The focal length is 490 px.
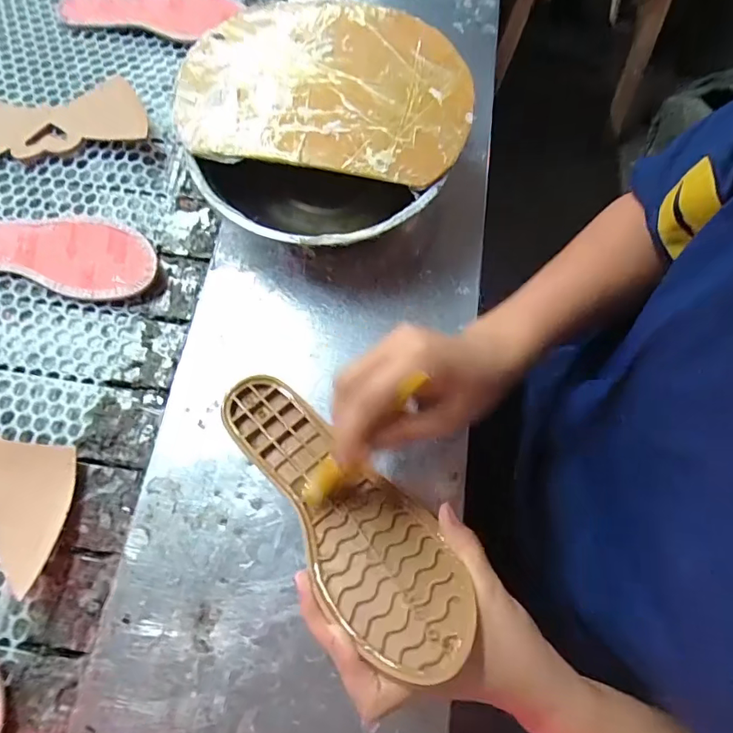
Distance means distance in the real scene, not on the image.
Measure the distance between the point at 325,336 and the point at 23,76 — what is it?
0.468 m

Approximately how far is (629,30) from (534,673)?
169.6cm

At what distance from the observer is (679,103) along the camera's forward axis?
4.168ft

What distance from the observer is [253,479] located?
363 millimetres

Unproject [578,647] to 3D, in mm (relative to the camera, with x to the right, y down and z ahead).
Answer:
(141, 186, 325)

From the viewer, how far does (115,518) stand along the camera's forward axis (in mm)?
378

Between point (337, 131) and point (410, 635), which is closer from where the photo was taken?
point (410, 635)

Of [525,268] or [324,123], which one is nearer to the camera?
[324,123]

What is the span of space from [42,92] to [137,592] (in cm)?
52.4

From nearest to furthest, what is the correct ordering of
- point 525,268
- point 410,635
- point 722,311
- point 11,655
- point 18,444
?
1. point 722,311
2. point 410,635
3. point 11,655
4. point 18,444
5. point 525,268

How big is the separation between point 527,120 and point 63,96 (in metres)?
1.598

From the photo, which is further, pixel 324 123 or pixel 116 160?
pixel 116 160

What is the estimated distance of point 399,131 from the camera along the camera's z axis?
385mm

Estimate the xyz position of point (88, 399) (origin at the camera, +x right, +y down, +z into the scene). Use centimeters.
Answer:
(-23.3, 2.8, 40.8)

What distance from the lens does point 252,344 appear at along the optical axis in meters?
0.401

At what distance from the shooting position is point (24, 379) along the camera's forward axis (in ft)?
1.357

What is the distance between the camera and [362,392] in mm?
272

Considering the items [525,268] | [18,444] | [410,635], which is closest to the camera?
[410,635]

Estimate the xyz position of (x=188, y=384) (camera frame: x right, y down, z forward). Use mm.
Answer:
(-142, 14, 387)

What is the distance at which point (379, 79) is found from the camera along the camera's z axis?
1.333 feet

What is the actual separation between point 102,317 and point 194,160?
166 mm

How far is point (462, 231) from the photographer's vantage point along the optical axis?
0.641 metres

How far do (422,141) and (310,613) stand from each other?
0.348 m
